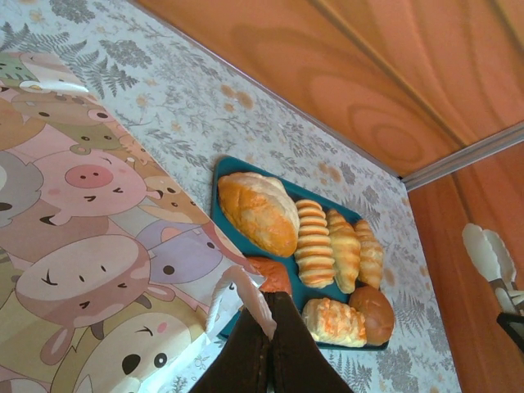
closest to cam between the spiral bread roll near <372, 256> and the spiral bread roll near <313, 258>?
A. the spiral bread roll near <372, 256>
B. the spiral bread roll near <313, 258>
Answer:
B. the spiral bread roll near <313, 258>
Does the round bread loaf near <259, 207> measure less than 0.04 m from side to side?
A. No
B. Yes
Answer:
A. No
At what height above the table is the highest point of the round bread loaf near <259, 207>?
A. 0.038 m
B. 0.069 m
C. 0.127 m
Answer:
B. 0.069 m
